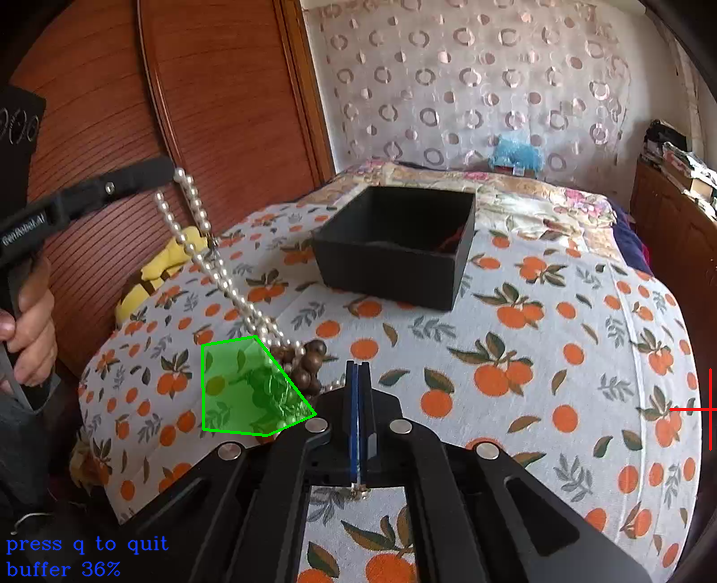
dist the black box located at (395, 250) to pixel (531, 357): 13 centimetres
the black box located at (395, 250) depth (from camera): 20 centimetres
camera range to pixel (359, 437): 8 centimetres
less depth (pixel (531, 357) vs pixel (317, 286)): pixel (531, 357)
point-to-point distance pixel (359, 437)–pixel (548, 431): 14 centimetres
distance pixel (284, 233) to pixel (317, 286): 15 centimetres
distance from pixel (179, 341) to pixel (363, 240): 24 centimetres
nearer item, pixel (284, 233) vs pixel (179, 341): pixel (179, 341)
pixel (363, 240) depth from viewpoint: 31 centimetres
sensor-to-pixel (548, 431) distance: 13 centimetres
